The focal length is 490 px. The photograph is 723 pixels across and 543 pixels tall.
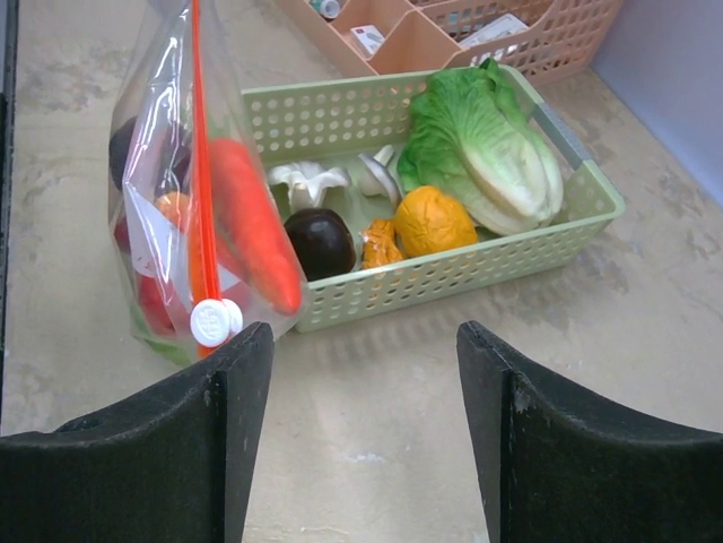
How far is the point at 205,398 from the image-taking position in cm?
8.9

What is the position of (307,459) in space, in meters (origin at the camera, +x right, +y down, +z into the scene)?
(-0.037, 0.131, 0.338)

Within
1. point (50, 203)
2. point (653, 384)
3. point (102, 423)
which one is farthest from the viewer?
point (50, 203)

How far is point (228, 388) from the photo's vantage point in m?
0.101

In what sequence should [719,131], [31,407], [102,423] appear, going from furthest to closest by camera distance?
[719,131] → [31,407] → [102,423]

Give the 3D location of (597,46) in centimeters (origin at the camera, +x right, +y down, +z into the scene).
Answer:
(31.1, -29.6, 63.7)

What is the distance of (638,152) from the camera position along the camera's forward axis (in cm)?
57.4

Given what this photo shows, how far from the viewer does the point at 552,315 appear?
0.429m

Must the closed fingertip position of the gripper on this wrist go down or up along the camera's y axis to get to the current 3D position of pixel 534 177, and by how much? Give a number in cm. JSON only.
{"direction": "up", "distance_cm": 9.7}

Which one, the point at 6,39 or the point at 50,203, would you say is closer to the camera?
the point at 50,203

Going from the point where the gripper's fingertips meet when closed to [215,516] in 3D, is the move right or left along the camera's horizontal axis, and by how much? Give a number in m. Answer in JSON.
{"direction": "left", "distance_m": 0.029}

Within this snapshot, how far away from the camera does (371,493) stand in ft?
1.080

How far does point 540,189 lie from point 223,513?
0.373m

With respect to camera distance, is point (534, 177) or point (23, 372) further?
point (534, 177)

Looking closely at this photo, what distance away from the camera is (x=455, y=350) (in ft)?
1.307

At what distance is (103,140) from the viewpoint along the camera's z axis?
1.593 ft

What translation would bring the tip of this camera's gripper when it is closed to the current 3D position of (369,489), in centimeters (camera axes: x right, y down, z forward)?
(0.5, 13.1, 18.2)

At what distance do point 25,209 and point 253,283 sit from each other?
0.309 meters

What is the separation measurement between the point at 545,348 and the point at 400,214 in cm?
16.7

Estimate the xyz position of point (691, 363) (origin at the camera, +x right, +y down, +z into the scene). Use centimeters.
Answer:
(28.9, 8.1, 41.7)

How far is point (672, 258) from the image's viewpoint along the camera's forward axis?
0.484 metres

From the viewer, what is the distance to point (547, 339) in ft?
1.355

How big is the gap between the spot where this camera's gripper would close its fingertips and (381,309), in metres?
0.246

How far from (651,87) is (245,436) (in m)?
0.695

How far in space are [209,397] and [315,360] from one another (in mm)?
292

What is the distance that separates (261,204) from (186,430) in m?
0.195

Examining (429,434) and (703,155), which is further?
(703,155)
